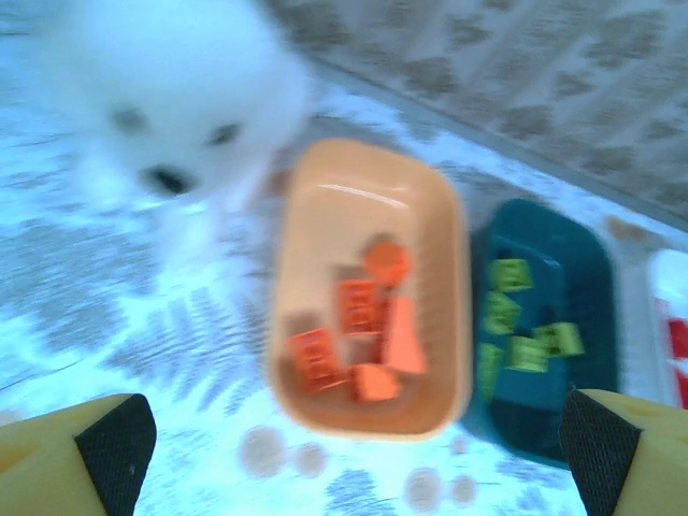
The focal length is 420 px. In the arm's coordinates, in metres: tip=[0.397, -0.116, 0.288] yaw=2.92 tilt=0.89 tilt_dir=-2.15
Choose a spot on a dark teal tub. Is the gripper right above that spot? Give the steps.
Dark teal tub: at (527, 371)
Spot straight below the gripper: (218, 418)
Offset right in the picture ≈ 0.307 m
Offset up in the picture ≈ 0.043 m
Picture right, in the arm's axes = (cos(yaw), sin(yaw)) = (cos(2.92), sin(2.92)) = (-0.976, 0.220)
Picture up, in the arm's axes = (-sin(yaw), cos(yaw)) = (-0.220, -0.976)
Move = offset right × picture right + offset up × picture up = 0.307 × (-0.976, 0.220) + 0.043 × (-0.220, -0.976) = (-0.309, 0.026) m
Target = tip + move = (0.397, -0.116) + (-0.309, 0.026) = (0.088, -0.090) m
Distance to move = √((-0.309)² + 0.026²) = 0.310 m
Lined up (within 0.02 m)? 0.310 ≥ 0.02, so no
